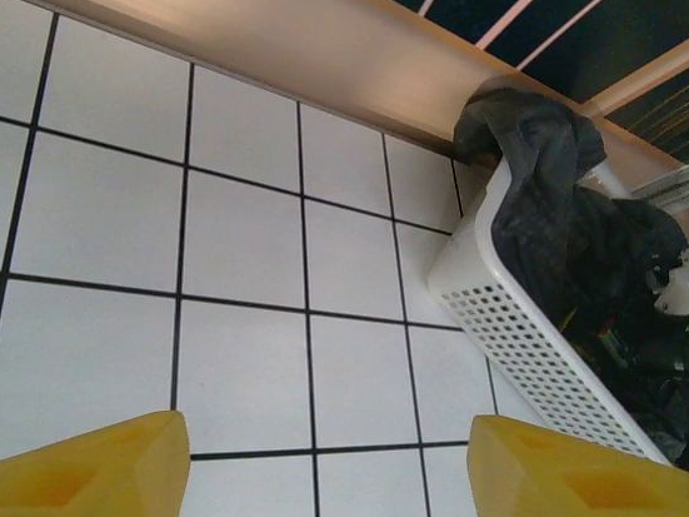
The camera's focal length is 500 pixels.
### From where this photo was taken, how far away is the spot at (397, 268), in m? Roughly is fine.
0.45 metres

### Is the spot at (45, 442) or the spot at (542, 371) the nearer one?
The spot at (45, 442)

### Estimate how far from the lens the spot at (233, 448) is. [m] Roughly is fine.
0.31 metres

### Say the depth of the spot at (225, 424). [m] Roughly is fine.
0.31 metres

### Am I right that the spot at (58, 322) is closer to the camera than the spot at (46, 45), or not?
Yes

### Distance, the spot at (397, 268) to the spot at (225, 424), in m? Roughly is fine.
0.21 metres

